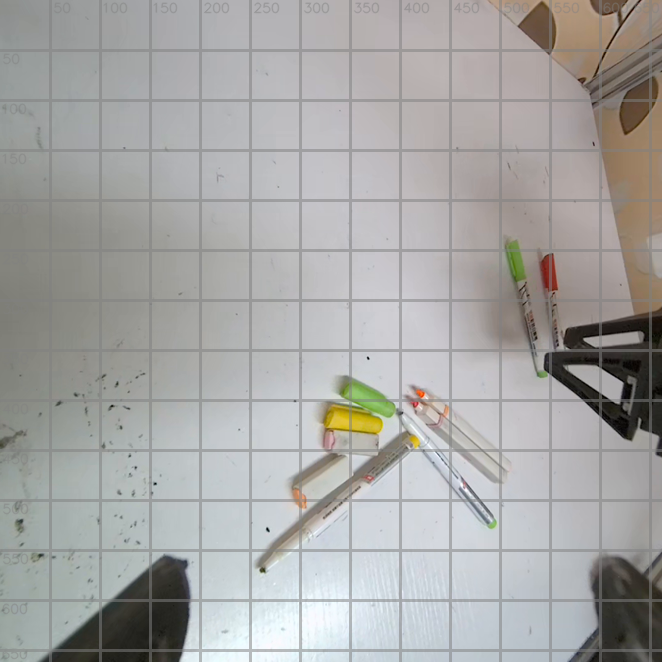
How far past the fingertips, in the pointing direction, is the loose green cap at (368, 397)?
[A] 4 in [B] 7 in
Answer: [B]
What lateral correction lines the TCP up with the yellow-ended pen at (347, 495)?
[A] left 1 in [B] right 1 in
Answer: [A]
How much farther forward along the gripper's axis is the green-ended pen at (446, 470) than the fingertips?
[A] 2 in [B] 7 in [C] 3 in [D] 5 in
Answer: [B]
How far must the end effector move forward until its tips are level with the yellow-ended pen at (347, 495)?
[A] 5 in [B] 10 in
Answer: [A]
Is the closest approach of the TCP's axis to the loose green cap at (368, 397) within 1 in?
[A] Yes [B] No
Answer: [B]
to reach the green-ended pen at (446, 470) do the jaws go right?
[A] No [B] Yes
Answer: [B]
